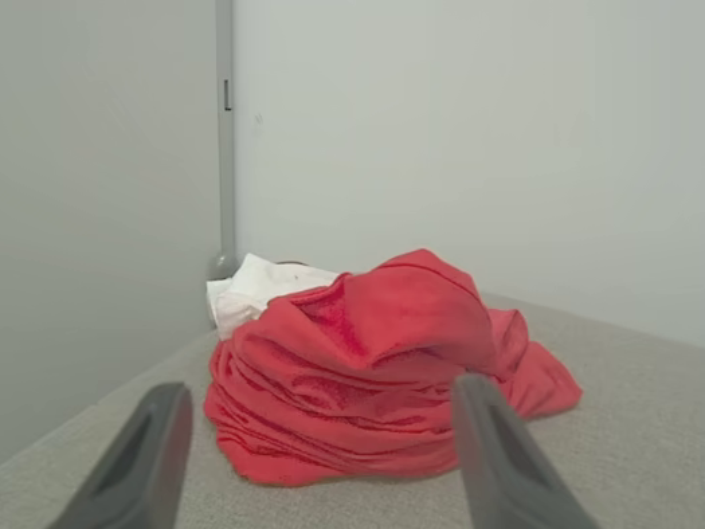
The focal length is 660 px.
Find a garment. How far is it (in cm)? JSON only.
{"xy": [369, 375], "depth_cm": 29.6}
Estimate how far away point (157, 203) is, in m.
0.787
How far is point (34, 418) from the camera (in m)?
0.722
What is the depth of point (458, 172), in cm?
74.6
